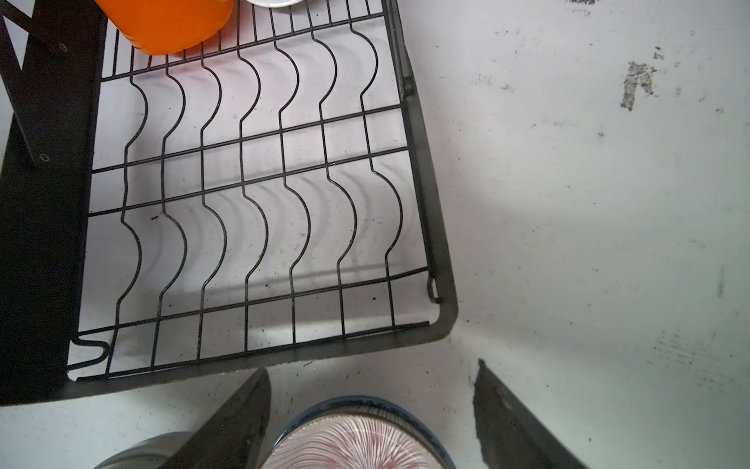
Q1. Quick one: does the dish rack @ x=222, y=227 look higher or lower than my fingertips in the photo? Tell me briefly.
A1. The dish rack @ x=222, y=227 is higher in the photo.

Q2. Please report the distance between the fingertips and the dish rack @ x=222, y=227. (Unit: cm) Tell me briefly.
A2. Something like 17.8 cm.

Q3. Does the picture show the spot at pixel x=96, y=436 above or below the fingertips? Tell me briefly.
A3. In the picture, the spot at pixel x=96, y=436 is below the fingertips.

